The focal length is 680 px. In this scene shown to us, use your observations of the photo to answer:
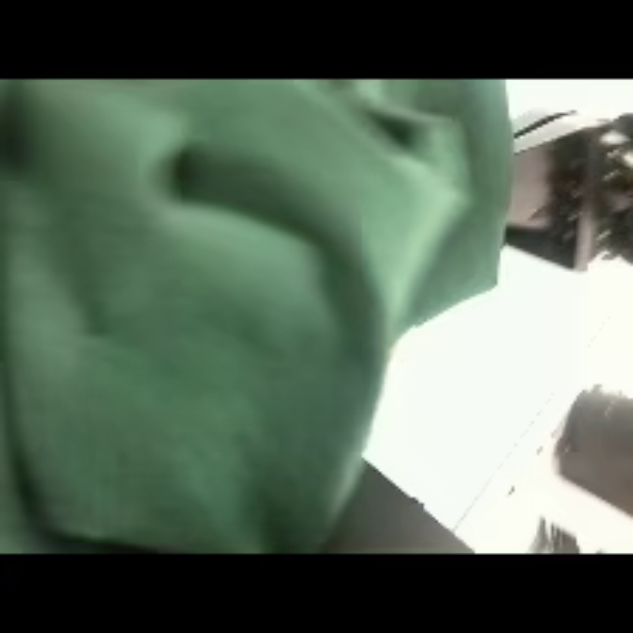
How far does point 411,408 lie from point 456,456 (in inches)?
3.04

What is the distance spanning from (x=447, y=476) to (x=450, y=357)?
0.285 ft

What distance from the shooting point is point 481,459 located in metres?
0.517

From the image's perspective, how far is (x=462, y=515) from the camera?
0.503 m

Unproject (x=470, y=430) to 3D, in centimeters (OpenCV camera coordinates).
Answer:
(12.9, 7.6, 49.8)

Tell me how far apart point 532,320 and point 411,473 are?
18.8 cm

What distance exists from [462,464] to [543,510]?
17.1 centimetres

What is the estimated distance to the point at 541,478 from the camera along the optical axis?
60.5 centimetres

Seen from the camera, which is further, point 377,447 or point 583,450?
point 583,450

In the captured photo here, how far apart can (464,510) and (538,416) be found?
0.420ft

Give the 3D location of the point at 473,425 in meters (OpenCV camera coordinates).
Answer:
(0.132, 0.072, 0.501)

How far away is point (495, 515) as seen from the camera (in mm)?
546

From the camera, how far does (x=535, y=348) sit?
564 millimetres

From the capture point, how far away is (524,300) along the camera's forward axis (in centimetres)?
53.6

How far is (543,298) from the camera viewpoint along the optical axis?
1.852ft

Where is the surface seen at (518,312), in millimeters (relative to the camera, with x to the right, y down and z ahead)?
(175, -12, 531)

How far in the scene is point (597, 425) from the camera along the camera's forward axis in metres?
0.650

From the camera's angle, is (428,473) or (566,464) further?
(566,464)

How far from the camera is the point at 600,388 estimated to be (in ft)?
2.250

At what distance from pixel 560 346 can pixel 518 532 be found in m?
0.167
